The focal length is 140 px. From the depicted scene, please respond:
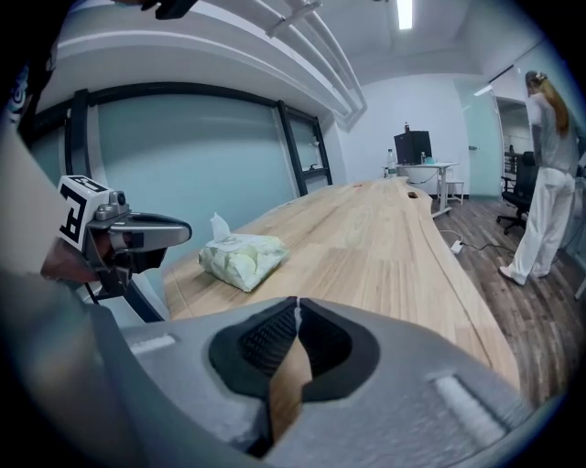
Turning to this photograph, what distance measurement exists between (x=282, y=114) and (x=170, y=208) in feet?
4.533

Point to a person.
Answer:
[549, 183]

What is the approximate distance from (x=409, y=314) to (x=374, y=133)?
10.784 ft

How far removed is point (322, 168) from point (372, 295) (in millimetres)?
2146

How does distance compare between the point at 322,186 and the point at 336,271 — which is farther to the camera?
the point at 322,186

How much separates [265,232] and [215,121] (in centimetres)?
101.9

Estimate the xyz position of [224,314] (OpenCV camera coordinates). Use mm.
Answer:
(-38, 45, 62)

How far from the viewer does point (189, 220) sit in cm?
73.6

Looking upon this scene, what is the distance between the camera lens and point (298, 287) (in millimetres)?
193

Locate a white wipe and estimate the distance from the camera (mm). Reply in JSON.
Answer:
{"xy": [219, 226], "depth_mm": 246}

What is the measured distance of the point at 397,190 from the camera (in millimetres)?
551

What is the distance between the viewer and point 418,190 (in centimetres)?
47.9

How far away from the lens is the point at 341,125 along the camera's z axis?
2.133m

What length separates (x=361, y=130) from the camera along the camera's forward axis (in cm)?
234.5

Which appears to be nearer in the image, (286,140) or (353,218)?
(353,218)

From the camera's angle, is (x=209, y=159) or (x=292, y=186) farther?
(x=292, y=186)

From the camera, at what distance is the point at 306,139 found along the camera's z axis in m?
1.769

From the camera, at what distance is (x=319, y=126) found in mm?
1876

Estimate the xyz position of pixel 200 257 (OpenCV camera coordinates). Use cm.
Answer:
(-20.2, 5.7, 25.5)
